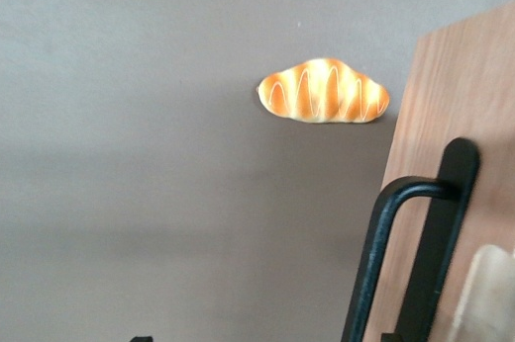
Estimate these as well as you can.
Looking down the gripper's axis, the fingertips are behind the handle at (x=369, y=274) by 0.5in.
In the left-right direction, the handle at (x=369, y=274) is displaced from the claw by 1.8in to the right.
